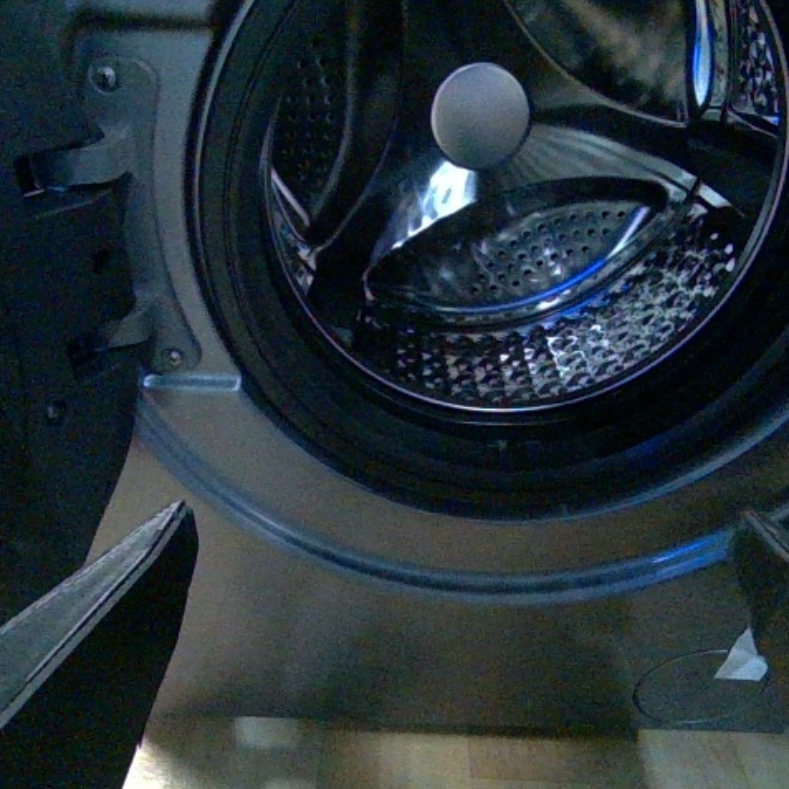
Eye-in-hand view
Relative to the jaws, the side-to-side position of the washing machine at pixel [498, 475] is 6 cm to the right.
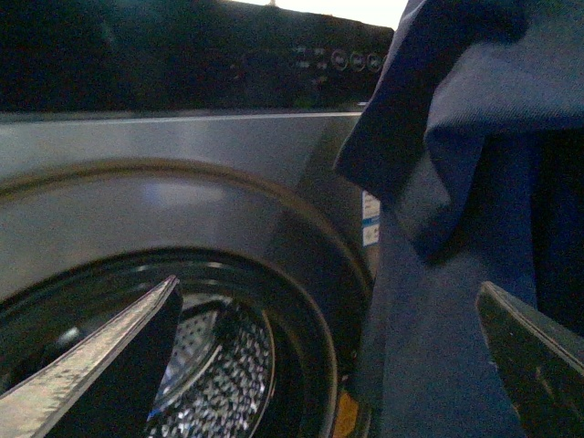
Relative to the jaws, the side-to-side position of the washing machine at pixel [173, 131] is 9 cm to the left.
